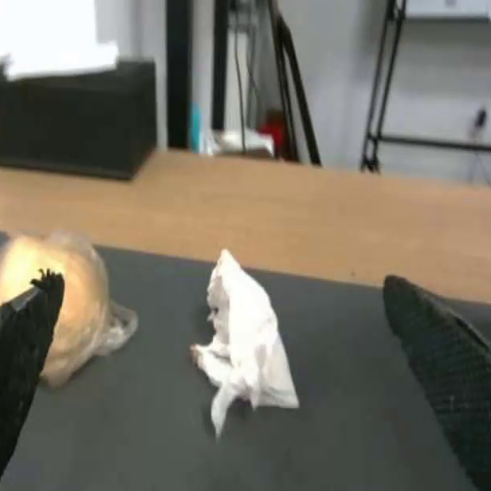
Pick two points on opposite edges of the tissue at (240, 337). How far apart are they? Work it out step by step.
Actual size: about 5.8 cm
Endpoints: (190, 352), (278, 326)
Apparent size = sqrt((278 - 190)^2 + (352 - 326)^2) = 92 px
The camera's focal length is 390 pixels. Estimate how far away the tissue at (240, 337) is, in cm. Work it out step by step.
Depth = focal length * actual size / apparent size = 390 * 5.8 / 92 = 24.6 cm
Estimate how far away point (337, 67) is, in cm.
273.2
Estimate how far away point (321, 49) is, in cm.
270.6
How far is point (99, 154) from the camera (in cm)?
49.5
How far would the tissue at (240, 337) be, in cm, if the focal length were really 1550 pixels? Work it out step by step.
Depth = focal length * actual size / apparent size = 1550 * 5.8 / 92 = 97.7 cm
